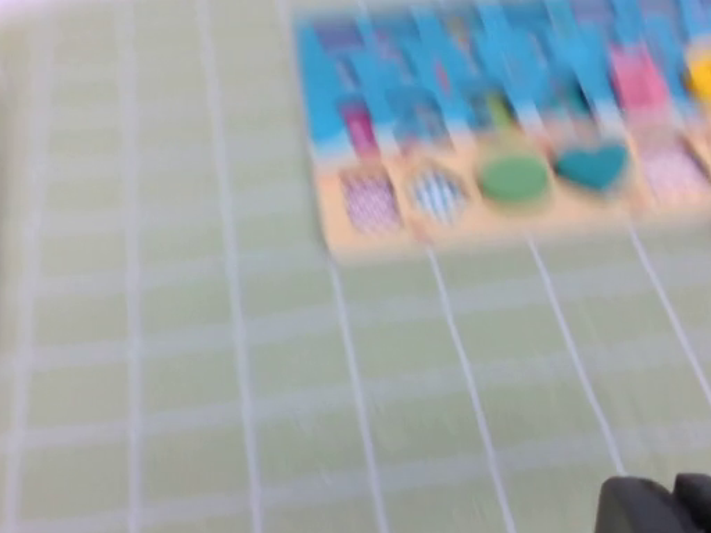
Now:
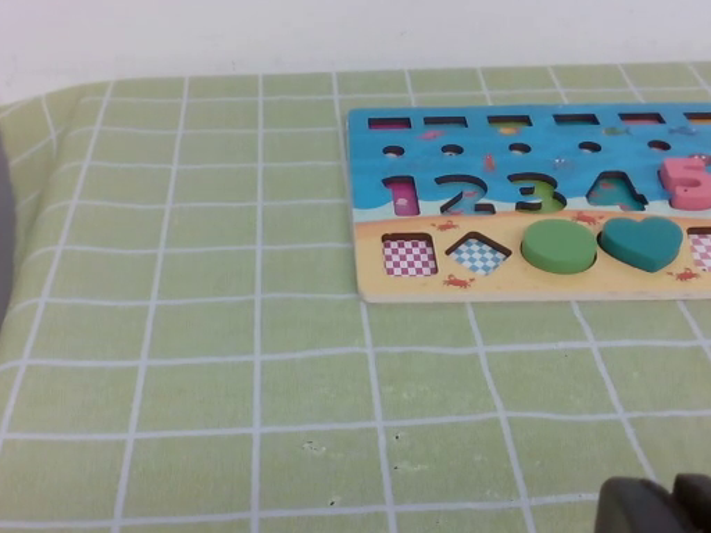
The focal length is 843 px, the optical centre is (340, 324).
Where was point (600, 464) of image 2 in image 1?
[556, 410]
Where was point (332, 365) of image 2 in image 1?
[308, 333]
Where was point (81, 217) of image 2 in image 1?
[45, 187]
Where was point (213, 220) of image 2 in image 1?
[175, 176]
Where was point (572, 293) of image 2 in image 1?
[528, 229]
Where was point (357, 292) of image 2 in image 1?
[324, 244]
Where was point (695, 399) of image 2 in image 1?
[642, 332]
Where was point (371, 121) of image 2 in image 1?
[320, 35]
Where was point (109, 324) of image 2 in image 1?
[92, 309]
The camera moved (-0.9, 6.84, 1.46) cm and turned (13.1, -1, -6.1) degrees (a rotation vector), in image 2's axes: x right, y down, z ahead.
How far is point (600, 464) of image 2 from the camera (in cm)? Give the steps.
In image 1: (556, 410)
Lens distortion: small
Without the rotation = (556, 410) rotated by (-13.1, 1, 6.1) degrees = (562, 639)
Disparity in y = 639 − 464 = 175 px
Pixels from centre = 639 − 324 = 315 px
Depth = (focal length × move down − pixels from centre × move ahead) ÷ disparity = (843 × 6.84 − 315 × 1.46) ÷ 175 = (5766.12 − 459.9) ÷ 175 = 5306.22 ÷ 175 = 30.3 cm
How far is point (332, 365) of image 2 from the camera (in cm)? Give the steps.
In image 1: (308, 333)
Lens distortion: small
Without the rotation = (308, 333) rotated by (-13.1, 1, 6.1) degrees = (311, 526)
Disparity in y = 526 − 365 = 161 px
Pixels from centre = 526 − 324 = 202 px
Depth = (focal length × move down − pixels from centre × move ahead) ÷ disparity = (843 × 6.84 − 202 × 1.46) ÷ 161 = (5766.12 − 294.92) ÷ 161 = 5471.2 ÷ 161 = 34.0 cm
